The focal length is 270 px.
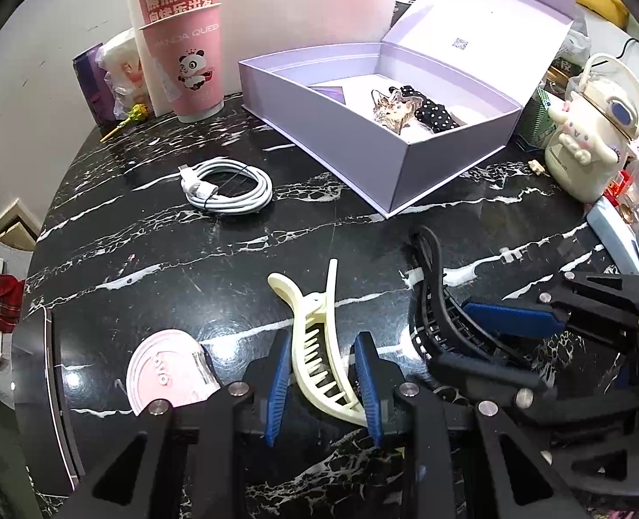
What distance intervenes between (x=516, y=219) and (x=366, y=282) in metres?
0.151

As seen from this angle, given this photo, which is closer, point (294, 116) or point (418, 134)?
point (294, 116)

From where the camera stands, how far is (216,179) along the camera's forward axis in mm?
193

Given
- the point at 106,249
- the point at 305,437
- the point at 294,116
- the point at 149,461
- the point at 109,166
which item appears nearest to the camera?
the point at 149,461

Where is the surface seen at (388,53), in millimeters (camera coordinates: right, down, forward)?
(98, -299, 293)

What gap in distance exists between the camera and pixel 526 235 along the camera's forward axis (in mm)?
171

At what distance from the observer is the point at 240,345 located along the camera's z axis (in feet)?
0.414

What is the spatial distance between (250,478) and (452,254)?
0.173m

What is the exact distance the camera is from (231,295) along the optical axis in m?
0.141

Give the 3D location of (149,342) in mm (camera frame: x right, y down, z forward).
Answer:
(-89, 42, 114)

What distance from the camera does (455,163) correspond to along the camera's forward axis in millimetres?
183

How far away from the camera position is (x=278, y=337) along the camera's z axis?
0.363ft

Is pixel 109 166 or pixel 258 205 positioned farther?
pixel 109 166

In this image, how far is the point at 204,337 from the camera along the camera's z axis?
0.418 ft

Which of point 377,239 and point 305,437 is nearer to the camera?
point 305,437

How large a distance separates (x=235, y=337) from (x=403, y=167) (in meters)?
0.129

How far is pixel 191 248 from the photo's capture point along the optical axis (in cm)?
15.8

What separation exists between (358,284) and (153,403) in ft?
0.379

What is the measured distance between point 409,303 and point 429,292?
1.3 cm

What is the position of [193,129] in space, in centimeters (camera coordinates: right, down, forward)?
(-13.5, -14.1, 24.1)

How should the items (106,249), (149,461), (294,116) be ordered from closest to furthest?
(149,461) < (106,249) < (294,116)

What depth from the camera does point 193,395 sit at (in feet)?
0.338

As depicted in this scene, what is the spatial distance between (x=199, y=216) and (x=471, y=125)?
20.2 centimetres
